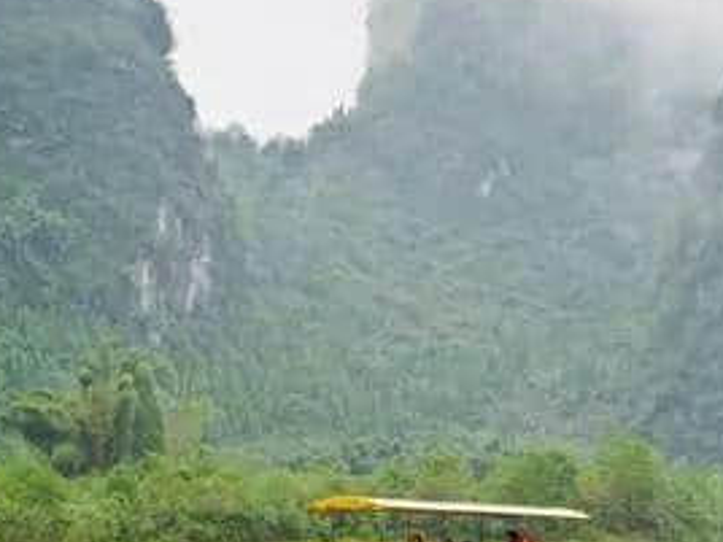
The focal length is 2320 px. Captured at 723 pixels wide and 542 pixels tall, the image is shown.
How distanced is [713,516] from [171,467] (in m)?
18.8

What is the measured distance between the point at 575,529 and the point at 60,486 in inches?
693

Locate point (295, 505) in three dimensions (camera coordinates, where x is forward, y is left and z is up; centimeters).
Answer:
(6793, 194, -687)

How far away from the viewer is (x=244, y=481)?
69.6 metres

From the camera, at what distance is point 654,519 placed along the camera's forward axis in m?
75.2

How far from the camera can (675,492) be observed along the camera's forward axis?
76962 millimetres

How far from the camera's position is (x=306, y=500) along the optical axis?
69.9 meters

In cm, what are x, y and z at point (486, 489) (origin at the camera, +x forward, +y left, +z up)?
(7827, -420, -734)

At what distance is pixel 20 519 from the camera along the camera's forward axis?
6021 centimetres

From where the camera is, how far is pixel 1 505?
197 ft

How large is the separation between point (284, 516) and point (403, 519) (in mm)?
3403

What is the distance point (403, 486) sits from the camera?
77900mm

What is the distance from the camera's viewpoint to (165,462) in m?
71.0

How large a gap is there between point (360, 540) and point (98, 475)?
1210cm

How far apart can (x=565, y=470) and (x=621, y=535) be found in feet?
10.2

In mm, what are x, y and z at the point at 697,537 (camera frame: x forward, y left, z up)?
(75957, -10887, -8662)

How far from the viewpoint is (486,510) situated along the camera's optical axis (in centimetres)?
3663

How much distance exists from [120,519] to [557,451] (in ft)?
70.3
